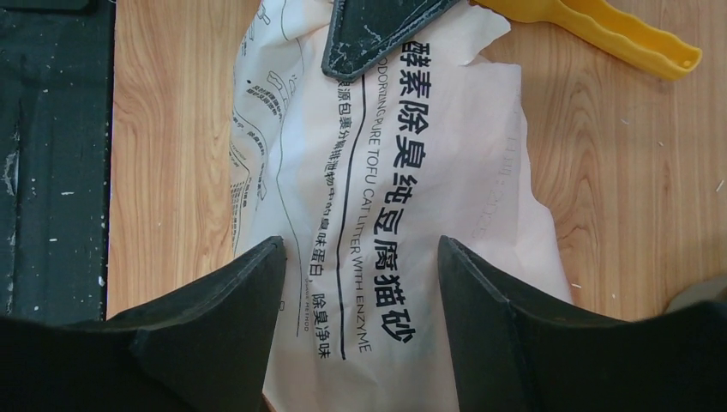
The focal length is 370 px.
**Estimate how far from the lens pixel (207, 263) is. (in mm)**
282 mm.

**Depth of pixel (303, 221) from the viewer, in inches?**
5.3 in.

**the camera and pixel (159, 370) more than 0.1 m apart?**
No.

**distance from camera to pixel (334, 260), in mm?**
129 mm.

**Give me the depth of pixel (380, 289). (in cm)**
13.1 cm.

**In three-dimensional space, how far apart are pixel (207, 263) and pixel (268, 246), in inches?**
6.9 in.

